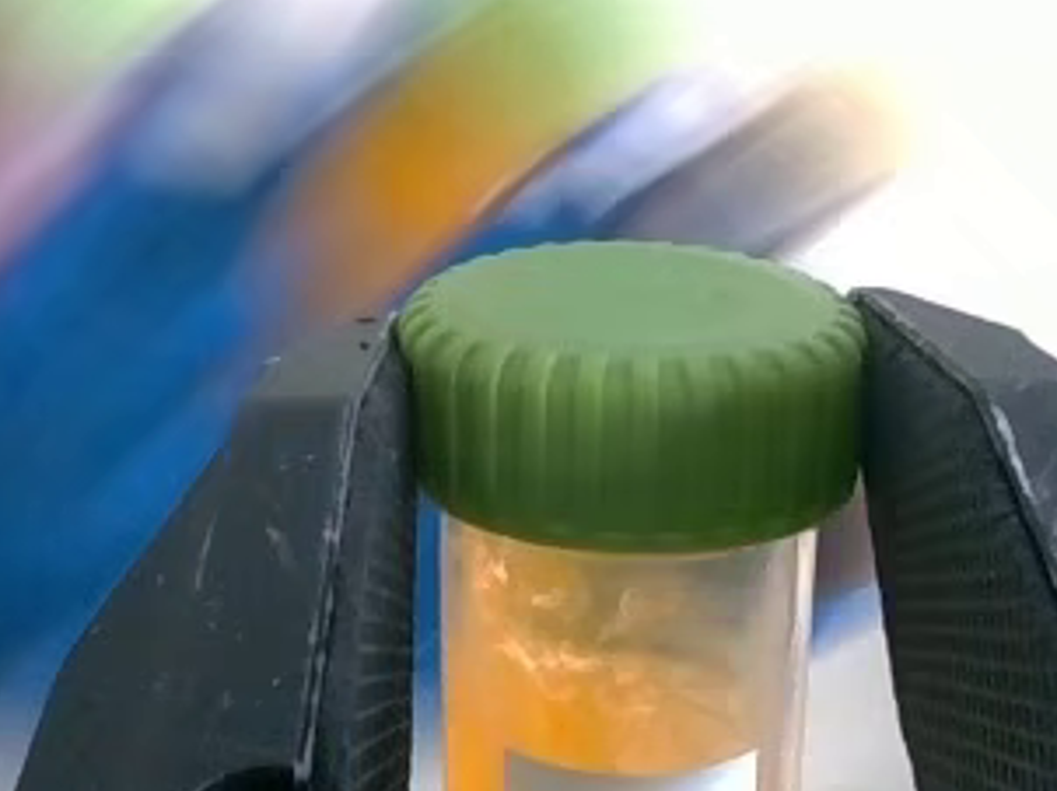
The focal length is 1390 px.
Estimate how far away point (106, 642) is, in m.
0.064
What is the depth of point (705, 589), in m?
0.090
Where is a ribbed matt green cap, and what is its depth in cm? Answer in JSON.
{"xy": [624, 397], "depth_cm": 8.6}
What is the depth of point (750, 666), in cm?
9.2
